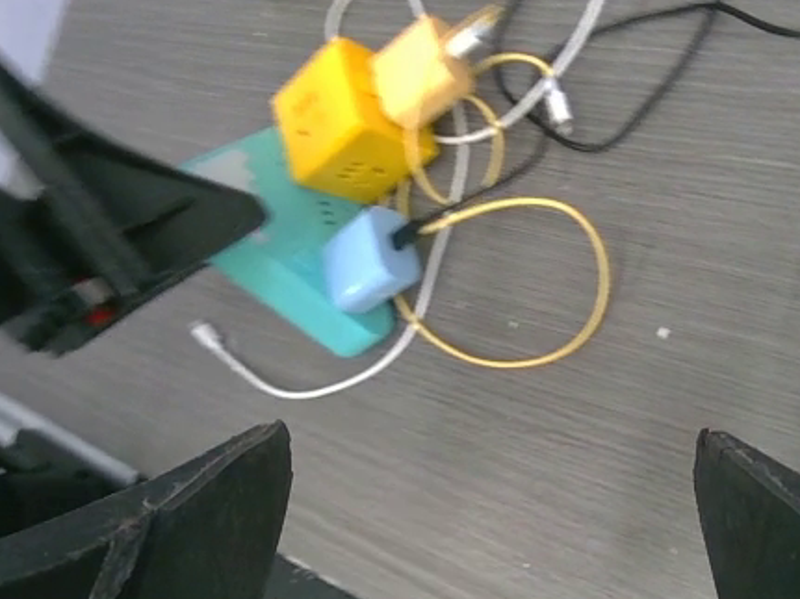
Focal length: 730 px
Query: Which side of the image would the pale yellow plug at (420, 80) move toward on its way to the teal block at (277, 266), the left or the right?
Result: left
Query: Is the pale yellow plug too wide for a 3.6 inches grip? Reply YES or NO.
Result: NO
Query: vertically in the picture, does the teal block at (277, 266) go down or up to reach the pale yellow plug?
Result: up
